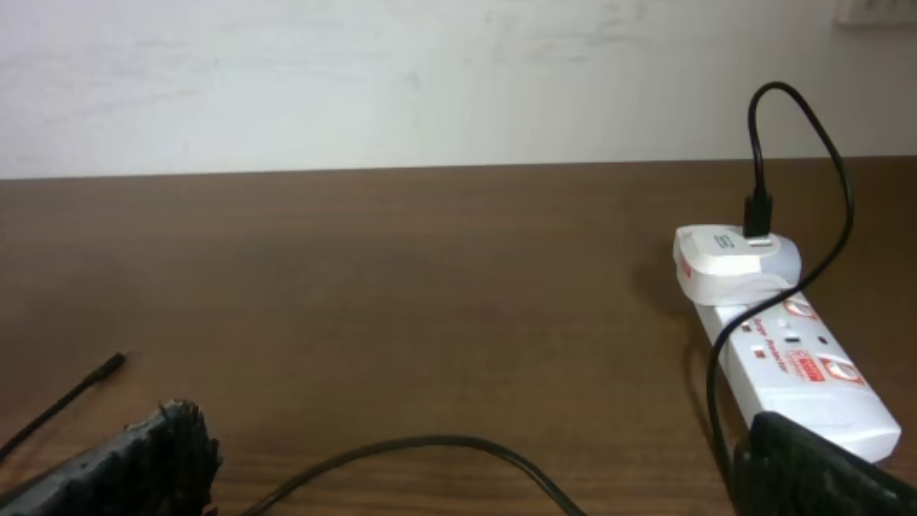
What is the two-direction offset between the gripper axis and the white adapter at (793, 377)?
right: 16.5 centimetres, down: 12.3 centimetres
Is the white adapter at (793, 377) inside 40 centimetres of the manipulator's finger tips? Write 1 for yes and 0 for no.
1
